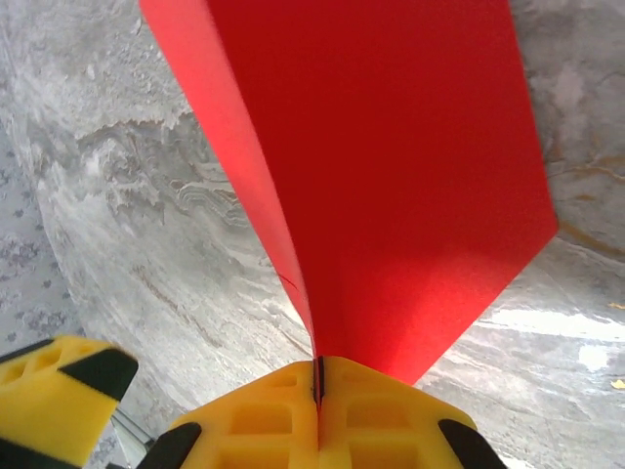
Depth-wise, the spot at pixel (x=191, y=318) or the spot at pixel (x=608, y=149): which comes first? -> the spot at pixel (x=608, y=149)
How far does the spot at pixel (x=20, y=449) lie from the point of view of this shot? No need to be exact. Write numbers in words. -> fifteen centimetres
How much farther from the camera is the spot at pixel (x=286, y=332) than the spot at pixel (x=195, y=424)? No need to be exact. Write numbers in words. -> thirteen centimetres
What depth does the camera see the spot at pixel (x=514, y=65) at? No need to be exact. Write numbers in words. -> nine centimetres
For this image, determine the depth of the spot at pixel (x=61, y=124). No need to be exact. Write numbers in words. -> thirty-four centimetres
